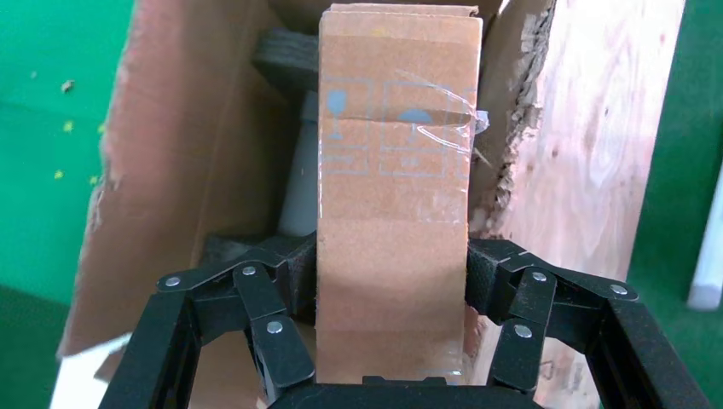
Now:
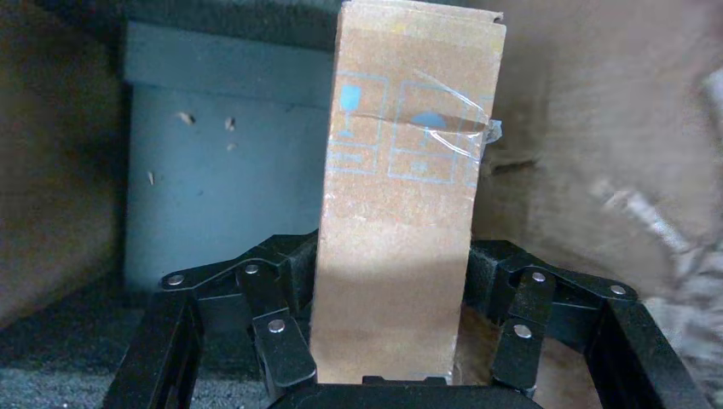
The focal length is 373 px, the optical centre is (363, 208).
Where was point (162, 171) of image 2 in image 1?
[312, 168]
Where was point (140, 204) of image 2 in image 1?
[296, 185]
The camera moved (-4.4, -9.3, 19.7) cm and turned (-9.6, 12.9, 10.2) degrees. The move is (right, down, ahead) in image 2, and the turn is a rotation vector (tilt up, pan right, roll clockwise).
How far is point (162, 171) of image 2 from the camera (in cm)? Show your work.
Match in image 1: (312, 168)
Lens distortion: small
Without the rotation = (312, 168) rotated by (9.6, -12.9, -10.2) degrees = (206, 117)
Shift in y = 117 - 171 = -54 px
Pixels from centre = 117 - 208 = -91 px
Depth = (focal length * move down - pixels from centre * move ahead) / shift = (373 * (-9.3) - (-91) * 19.7) / (-54) = (-3468.9 - (-1792.7)) / (-54) = -1676.2 / (-54) = 31.0 cm
